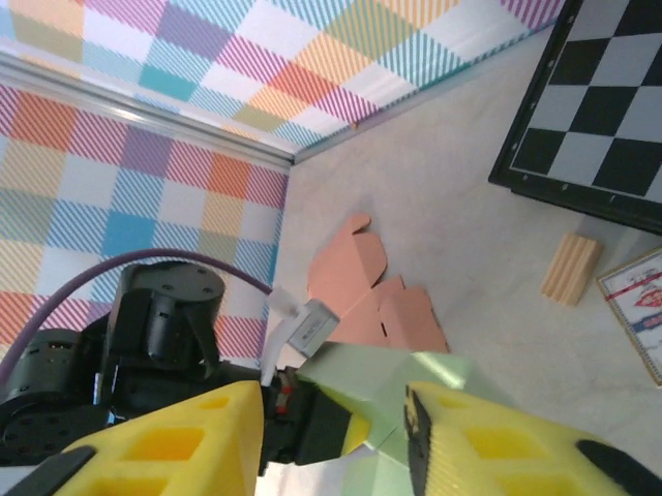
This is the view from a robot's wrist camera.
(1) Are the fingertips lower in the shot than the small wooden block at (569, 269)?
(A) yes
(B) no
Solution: (A) yes
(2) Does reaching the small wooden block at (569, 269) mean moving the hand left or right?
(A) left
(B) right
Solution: (B) right
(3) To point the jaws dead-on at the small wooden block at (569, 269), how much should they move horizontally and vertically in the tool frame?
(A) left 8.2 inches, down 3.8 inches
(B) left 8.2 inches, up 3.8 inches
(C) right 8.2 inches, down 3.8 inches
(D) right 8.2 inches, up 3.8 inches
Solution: (C) right 8.2 inches, down 3.8 inches
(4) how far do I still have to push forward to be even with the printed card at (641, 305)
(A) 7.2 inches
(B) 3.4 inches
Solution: (A) 7.2 inches
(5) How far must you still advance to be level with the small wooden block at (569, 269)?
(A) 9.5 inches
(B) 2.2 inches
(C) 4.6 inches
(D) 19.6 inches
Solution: (A) 9.5 inches
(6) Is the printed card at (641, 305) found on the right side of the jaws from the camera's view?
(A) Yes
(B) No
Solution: (A) Yes
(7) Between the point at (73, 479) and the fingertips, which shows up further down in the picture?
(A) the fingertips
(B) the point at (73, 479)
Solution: (B) the point at (73, 479)
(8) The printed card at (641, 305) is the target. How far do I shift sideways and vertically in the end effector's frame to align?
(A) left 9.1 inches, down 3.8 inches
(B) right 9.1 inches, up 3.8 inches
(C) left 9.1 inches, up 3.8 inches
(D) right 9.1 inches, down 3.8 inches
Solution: (D) right 9.1 inches, down 3.8 inches
